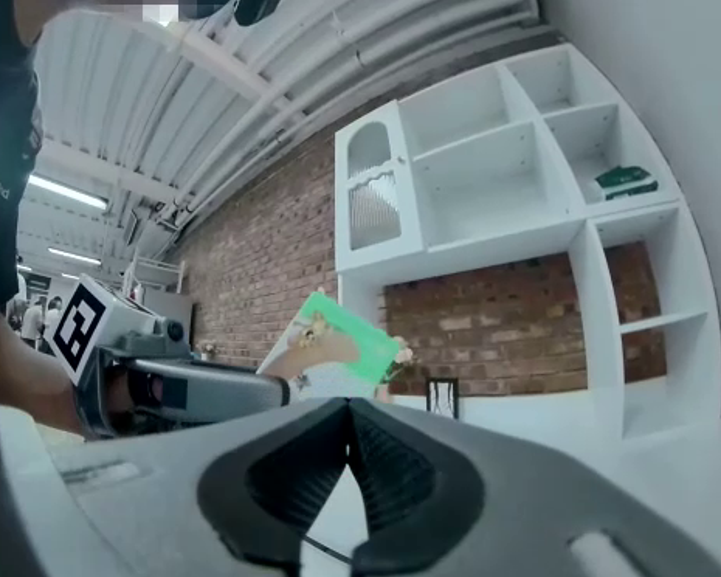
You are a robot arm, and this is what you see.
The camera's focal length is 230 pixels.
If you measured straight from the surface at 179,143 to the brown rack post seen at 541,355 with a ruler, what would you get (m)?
brown rack post not visible
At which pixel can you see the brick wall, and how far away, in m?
504,326, 0.76 m
